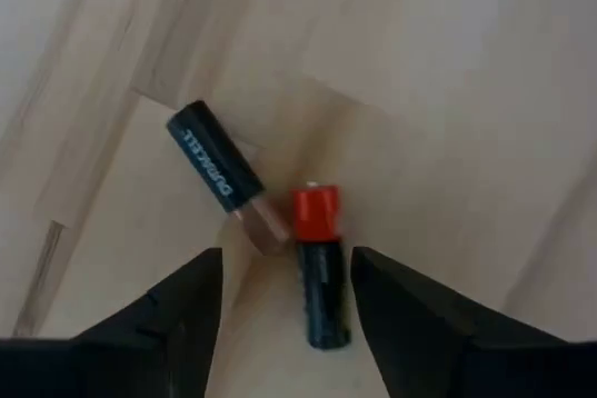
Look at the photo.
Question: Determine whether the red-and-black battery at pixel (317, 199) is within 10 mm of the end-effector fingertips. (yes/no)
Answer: No.

